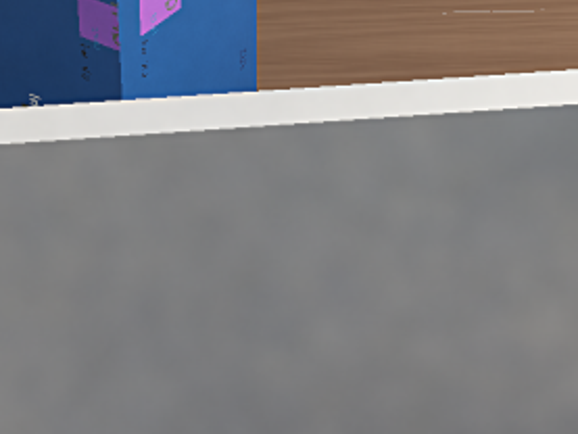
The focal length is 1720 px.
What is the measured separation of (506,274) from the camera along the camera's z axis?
0.38 metres

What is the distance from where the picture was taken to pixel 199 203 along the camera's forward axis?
352mm

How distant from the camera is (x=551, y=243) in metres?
0.37

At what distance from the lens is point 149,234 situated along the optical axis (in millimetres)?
355
